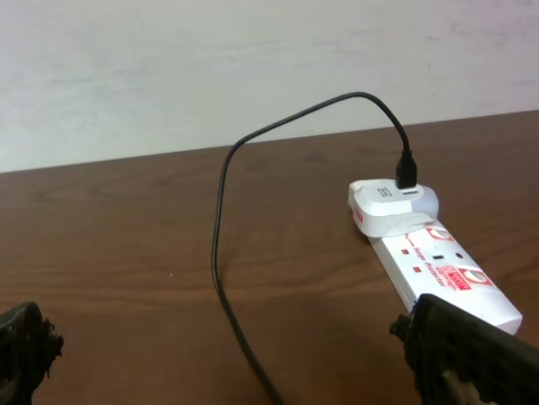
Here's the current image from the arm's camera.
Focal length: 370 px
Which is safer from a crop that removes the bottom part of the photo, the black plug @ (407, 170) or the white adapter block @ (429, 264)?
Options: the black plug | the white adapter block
the black plug
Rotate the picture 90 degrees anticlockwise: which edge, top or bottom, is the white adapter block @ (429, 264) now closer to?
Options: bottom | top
top
